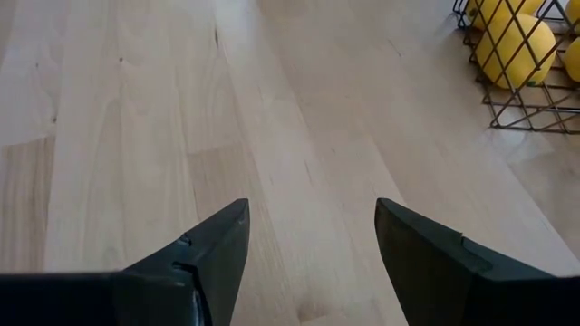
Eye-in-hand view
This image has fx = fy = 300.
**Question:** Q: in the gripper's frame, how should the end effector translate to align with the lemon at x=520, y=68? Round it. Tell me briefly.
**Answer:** Jog 17 centimetres right and 5 centimetres up.

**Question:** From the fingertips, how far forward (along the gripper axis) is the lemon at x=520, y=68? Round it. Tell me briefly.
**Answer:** Approx. 15 centimetres.

